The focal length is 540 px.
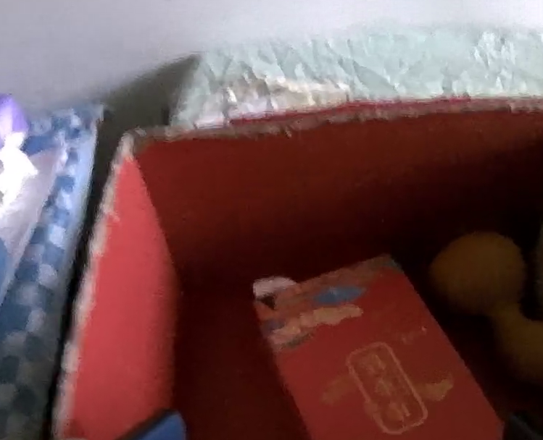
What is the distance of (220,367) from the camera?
0.304 m

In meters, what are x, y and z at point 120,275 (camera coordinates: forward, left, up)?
(0.224, 0.065, -0.022)

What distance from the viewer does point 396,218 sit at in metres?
0.296

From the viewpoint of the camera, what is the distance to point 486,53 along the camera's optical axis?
0.562 metres

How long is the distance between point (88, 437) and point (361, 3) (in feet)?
1.855

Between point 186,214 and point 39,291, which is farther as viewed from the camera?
point 39,291

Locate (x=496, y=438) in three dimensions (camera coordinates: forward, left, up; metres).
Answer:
(0.202, -0.095, -0.093)

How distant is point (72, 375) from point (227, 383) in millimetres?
146

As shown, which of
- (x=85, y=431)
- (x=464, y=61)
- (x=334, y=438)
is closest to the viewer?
(x=85, y=431)

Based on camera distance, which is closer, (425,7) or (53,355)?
(53,355)

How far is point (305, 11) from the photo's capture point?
60.4 cm

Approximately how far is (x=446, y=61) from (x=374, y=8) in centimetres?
11.3

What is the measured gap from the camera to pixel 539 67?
534 mm

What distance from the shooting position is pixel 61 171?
0.498 m

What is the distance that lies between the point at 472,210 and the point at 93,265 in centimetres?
20.7

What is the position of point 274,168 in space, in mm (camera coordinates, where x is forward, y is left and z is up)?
(270, -1, 26)

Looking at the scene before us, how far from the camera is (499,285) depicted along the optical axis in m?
0.266

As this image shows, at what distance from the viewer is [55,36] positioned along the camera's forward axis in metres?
0.612

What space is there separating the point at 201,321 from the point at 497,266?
0.583 feet

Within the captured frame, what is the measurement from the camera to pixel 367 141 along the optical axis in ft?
0.854

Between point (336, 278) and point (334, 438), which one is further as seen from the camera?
point (336, 278)

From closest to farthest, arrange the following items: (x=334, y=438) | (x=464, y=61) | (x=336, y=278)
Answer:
(x=334, y=438)
(x=336, y=278)
(x=464, y=61)

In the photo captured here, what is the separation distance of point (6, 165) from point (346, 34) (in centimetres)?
40.6
